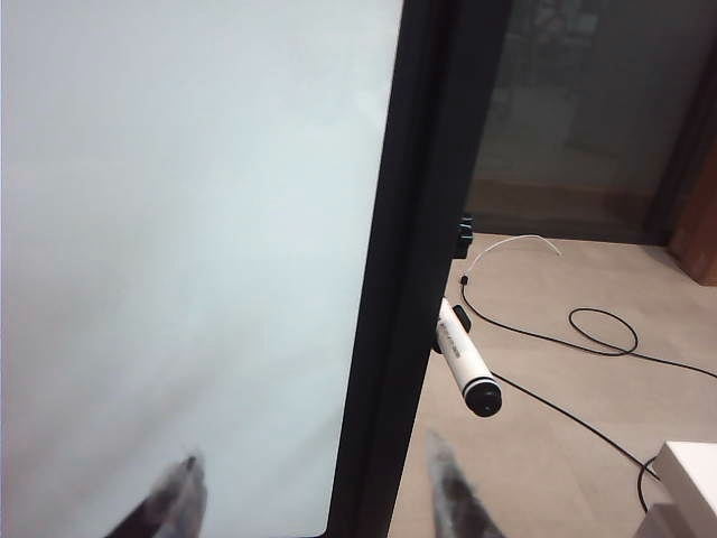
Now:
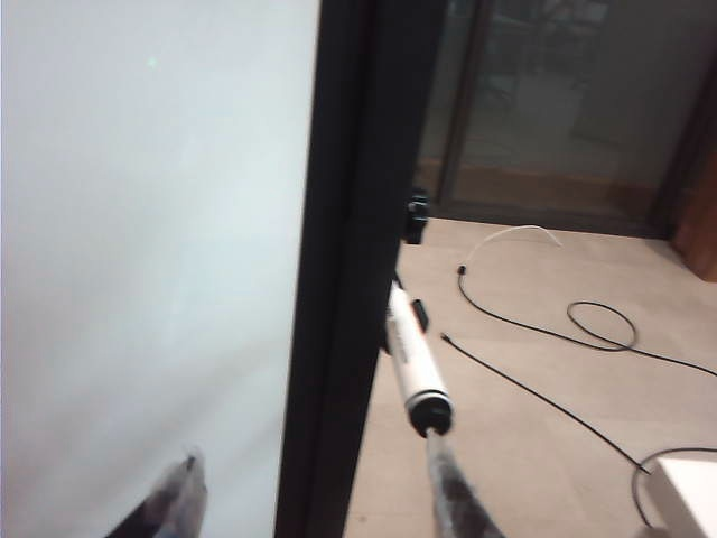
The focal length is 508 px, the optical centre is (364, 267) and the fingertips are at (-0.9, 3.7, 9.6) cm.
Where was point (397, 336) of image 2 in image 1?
[447, 336]
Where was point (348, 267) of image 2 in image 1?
[410, 279]
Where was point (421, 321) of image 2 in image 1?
[464, 324]
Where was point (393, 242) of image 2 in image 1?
[447, 257]
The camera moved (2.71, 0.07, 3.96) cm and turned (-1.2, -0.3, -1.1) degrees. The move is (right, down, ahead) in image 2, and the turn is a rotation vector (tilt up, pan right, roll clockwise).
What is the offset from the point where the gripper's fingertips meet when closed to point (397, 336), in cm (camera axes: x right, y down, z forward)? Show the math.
Match in image 1: (447, 336)
Lens distortion: small
Without the rotation = (447, 336) rotated by (1.2, 0.3, 1.1) degrees = (448, 327)
Disparity in x = 448 − 397 = 51 px
Pixels from centre = 448 − 364 = 84 px
Depth = (focal length × move right − pixels from centre × move ahead) ÷ disparity = (508 × 2.71 − 84 × 3.96) ÷ 51 = (1376.68 − 332.64) ÷ 51 = 1044.04 ÷ 51 = 20.5 cm
Right of the camera = (x − centre x) × depth ÷ focal length = (397 − 364) × 20.5 ÷ 508 = 1.3 cm
Down from the camera = (y − centre y) × depth ÷ focal length = (336 − 267) × 20.5 ÷ 508 = 2.8 cm
From the fingertips = (right, down, depth) − fingertips = (1.3, 2.8, 20.5) − (-0.9, 3.7, 9.6) = (2.2, -0.9, 10.9) cm
Between the fingers? no
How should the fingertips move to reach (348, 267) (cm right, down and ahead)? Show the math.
Match in image 1: (410, 279)
Lens distortion: small
Without the rotation = (410, 279) rotated by (1.2, 0.3, 1.1) degrees = (413, 269)
Disparity in x = 413 − 348 = 65 px
Pixels from centre = 413 − 364 = 49 px
Depth = (focal length × move right − pixels from centre × move ahead) ÷ disparity = (508 × 2.71 − 49 × 3.96) ÷ 65 = (1376.68 − 194.04) ÷ 65 = 1182.64 ÷ 65 = 18.2 cm
Right of the camera = (x − centre x) × depth ÷ focal length = (348 − 364) × 18.2 ÷ 508 = -0.6 cm
Down from the camera = (y − centre y) × depth ÷ focal length = (267 − 267) × 18.2 ÷ 508 = 0.0 cm
From the fingertips = (right, down, depth) − fingertips = (-0.6, 0.0, 18.2) − (-0.9, 3.7, 9.6) = (0.3, -3.7, 8.6) cm
Between the fingers? no
